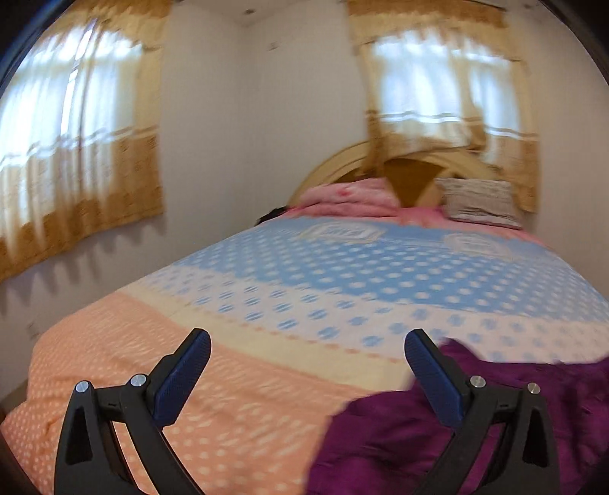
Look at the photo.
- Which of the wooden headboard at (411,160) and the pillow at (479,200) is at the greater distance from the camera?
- the wooden headboard
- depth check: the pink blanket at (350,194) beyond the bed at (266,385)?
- yep
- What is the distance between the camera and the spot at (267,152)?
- 192.6cm
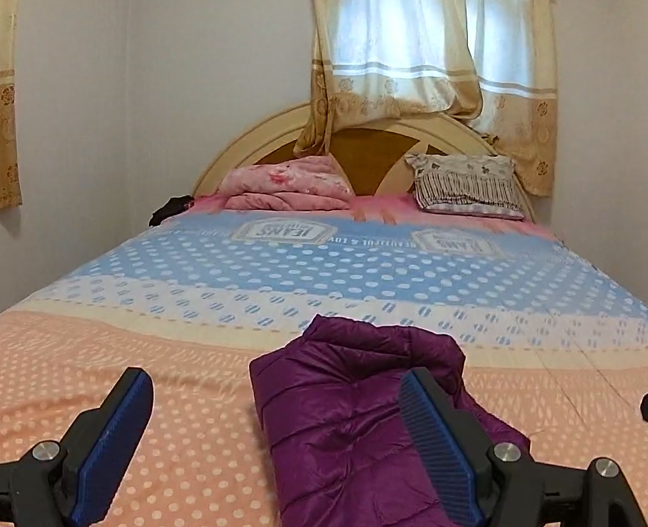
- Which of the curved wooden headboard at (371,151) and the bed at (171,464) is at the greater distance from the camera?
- the curved wooden headboard
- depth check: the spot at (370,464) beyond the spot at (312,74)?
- nope
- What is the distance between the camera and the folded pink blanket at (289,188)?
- 160.7cm
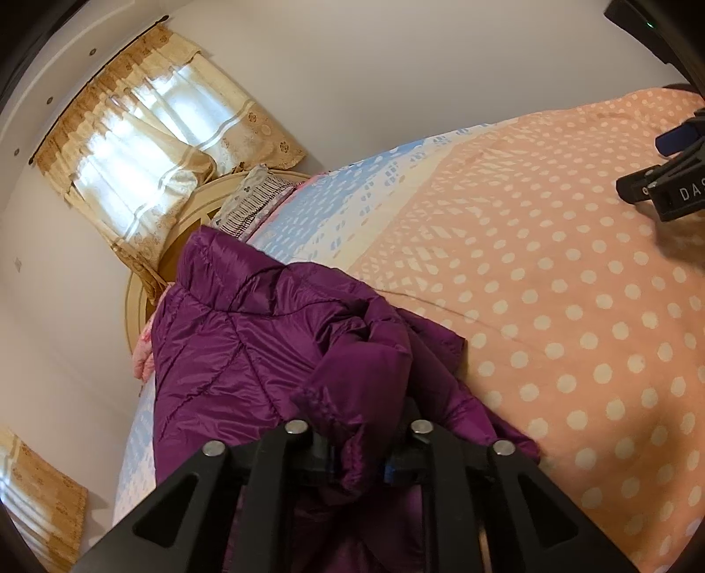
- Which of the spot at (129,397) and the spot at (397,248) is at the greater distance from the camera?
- the spot at (129,397)
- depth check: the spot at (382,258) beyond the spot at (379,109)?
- nope
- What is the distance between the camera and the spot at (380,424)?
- 7.6cm
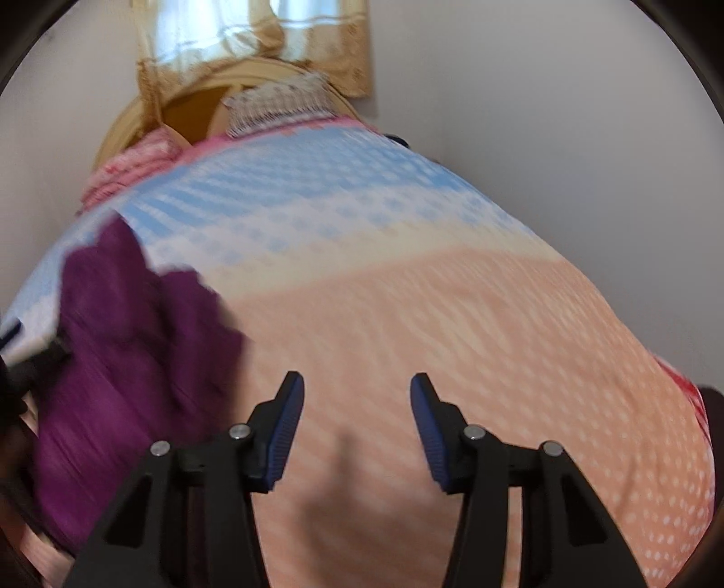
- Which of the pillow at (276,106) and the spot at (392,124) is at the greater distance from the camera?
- the spot at (392,124)
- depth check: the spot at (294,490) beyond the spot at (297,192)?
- nope
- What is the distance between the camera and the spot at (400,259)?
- 31.2cm
